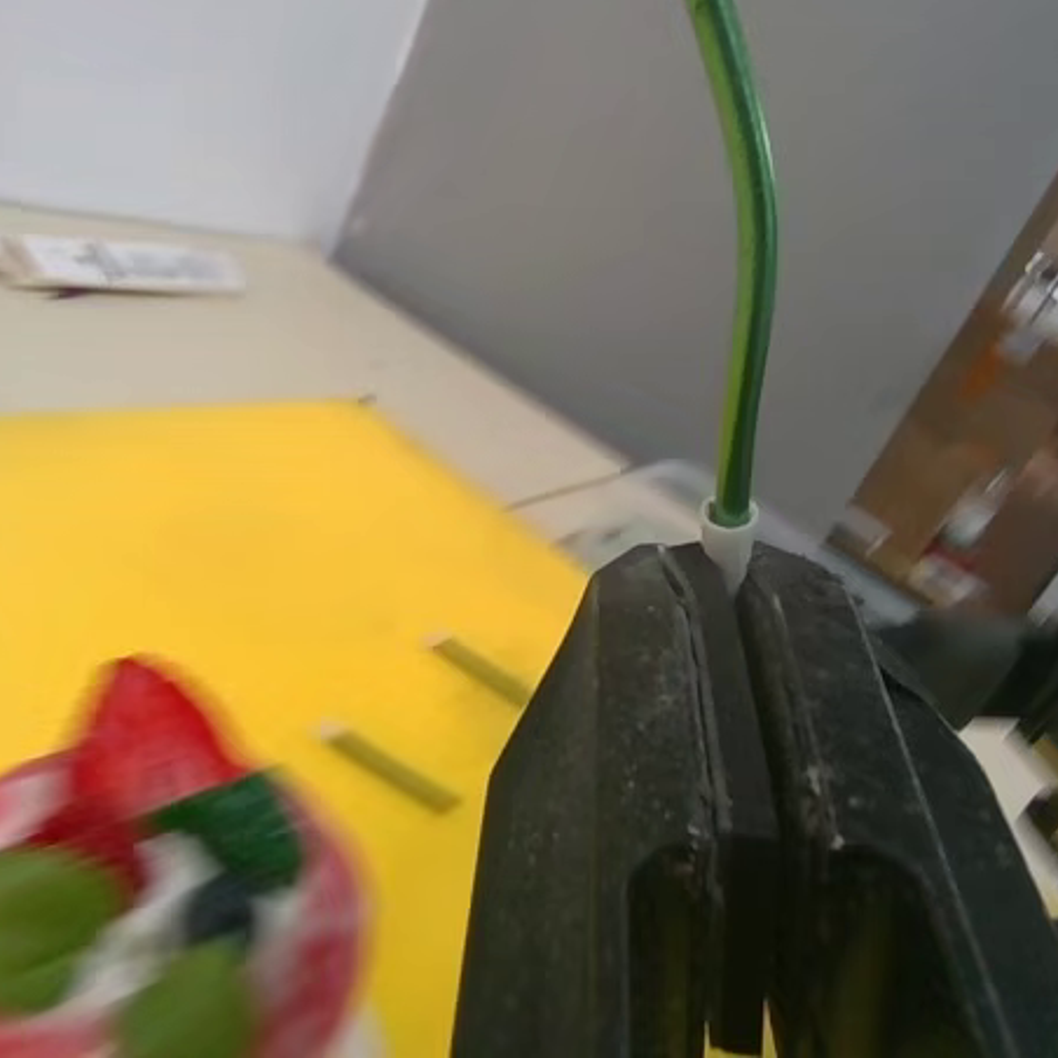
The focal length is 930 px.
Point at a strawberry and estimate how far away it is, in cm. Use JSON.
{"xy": [148, 752], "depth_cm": 15.7}
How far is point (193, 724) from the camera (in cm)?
16.8
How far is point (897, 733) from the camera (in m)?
0.064
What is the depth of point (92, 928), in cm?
13.6
